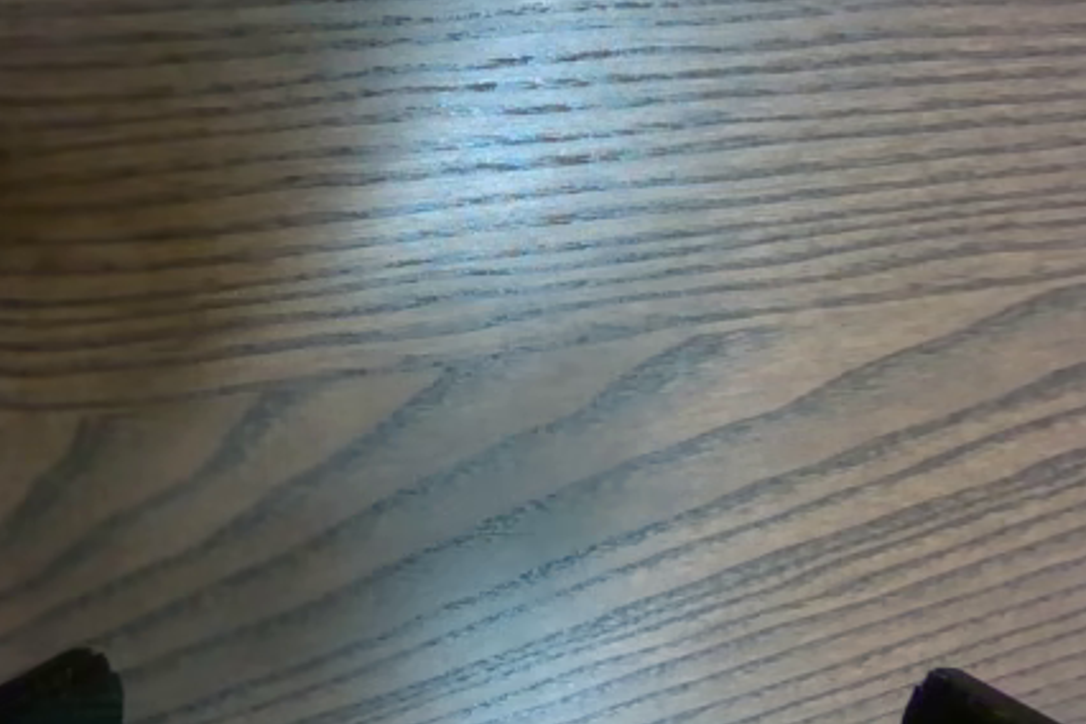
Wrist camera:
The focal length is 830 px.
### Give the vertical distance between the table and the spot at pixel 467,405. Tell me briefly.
It's 0.0 centimetres up.

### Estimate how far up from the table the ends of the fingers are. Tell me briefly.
The tips are 7.1 centimetres up.

